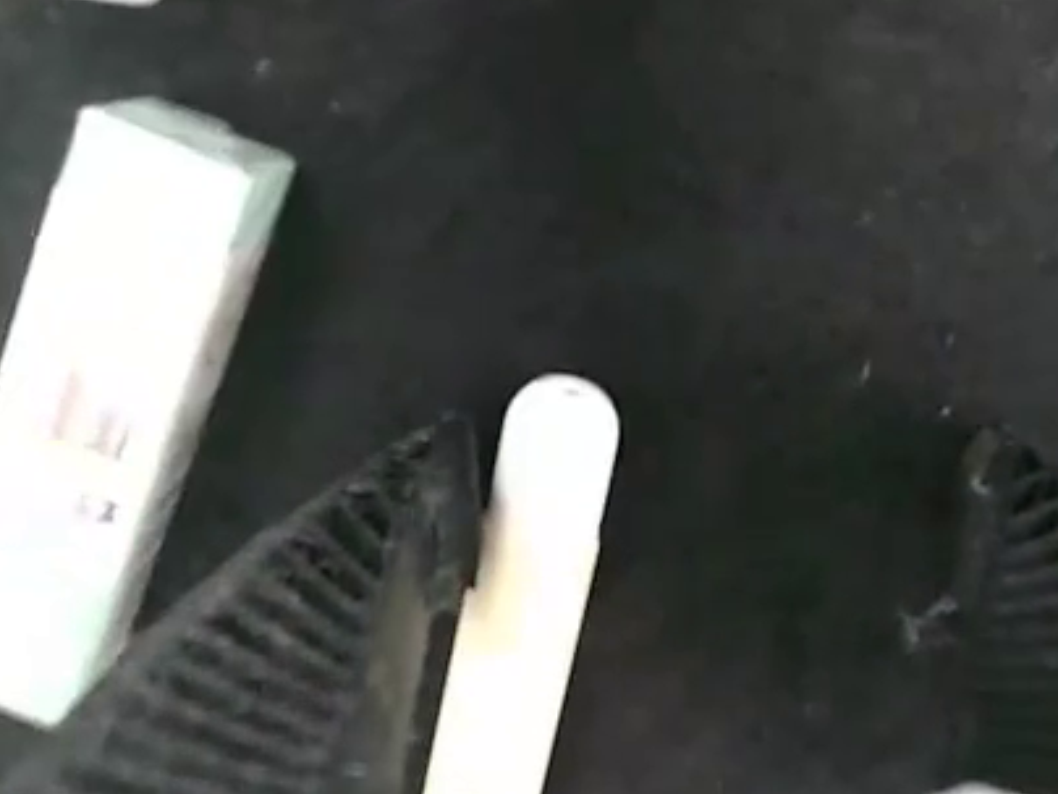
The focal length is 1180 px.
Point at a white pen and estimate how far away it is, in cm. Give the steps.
Position in the image: (527, 606)
Edges: (451, 656), (565, 686)
Size in pixels = sqrt((565 - 451)^2 + (686 - 656)^2) = 118 px
True size ≈ 1.3 cm
Depth = focal length * true size / size in pixels = 1180 * 1.3 / 118 = 13.0 cm
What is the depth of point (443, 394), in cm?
12.5
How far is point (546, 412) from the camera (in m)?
0.121
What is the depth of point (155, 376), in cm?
11.0
